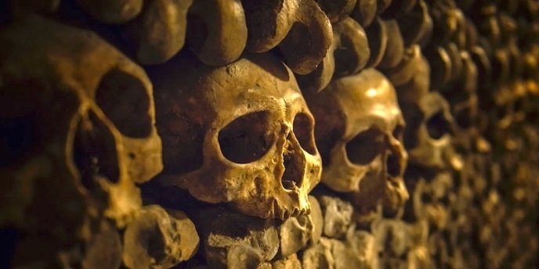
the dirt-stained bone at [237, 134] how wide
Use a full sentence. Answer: From the image, the width of the dirt-stained bone at [237, 134] is estimated at 12.2 cm.
